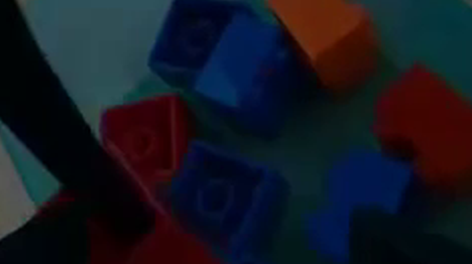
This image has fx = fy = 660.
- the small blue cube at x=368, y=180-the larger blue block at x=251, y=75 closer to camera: The small blue cube
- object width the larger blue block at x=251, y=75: 1.2 inches
